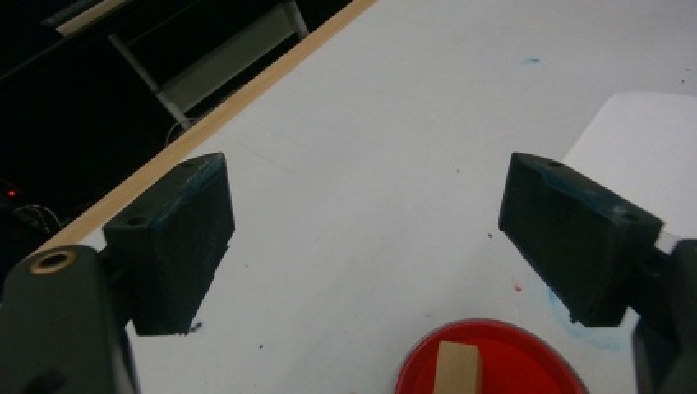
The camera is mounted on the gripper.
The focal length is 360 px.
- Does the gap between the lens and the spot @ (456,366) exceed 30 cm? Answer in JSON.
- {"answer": false}
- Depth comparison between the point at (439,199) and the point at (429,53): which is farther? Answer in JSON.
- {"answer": "point at (429,53)"}
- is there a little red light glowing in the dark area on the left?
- yes, there is
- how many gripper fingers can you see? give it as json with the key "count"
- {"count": 2}
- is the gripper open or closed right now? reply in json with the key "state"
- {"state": "open"}
